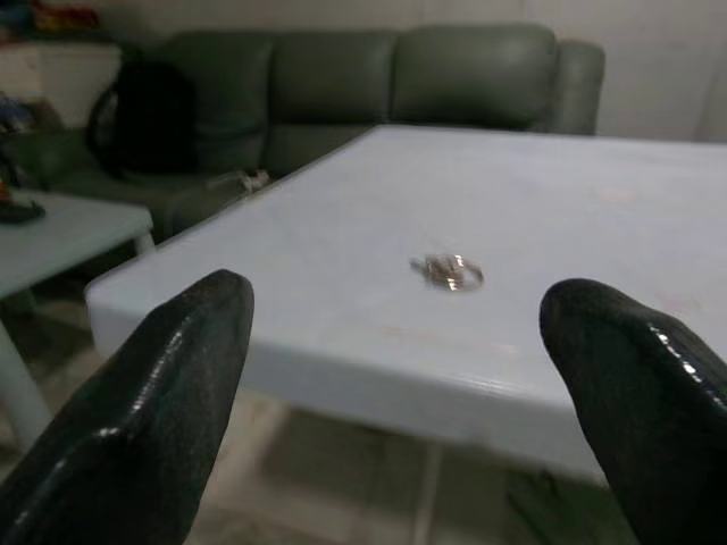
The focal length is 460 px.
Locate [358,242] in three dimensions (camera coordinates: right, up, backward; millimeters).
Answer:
(-5, 21, -398)

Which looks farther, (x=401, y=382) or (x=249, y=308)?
(x=401, y=382)

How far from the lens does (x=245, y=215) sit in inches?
18.06

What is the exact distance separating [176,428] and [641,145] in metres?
1.00

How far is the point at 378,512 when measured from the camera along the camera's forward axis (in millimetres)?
888

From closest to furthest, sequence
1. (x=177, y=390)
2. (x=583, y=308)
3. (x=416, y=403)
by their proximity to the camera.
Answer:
(x=177, y=390) < (x=583, y=308) < (x=416, y=403)

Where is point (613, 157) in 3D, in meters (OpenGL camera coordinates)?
(0.447, 0.198, -0.828)

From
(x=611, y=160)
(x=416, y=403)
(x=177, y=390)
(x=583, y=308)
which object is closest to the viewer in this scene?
(x=177, y=390)

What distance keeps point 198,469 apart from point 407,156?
29.44 inches

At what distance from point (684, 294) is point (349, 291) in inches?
8.91

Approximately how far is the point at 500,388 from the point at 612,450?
0.500ft

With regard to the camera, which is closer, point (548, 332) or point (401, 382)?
point (548, 332)

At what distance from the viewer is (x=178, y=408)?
0.06 meters

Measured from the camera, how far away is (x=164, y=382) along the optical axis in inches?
2.41

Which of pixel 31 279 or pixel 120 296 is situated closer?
pixel 120 296

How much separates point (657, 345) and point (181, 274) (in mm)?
323

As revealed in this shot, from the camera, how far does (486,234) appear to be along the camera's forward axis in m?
0.42

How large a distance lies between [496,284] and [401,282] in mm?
66

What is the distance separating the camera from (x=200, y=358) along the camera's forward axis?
7.1cm

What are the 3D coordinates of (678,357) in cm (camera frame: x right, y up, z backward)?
(4.4, -1.3, -6.5)

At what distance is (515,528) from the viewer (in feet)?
2.83

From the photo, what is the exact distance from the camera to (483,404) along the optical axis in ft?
0.72

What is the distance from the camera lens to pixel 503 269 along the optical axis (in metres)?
0.35
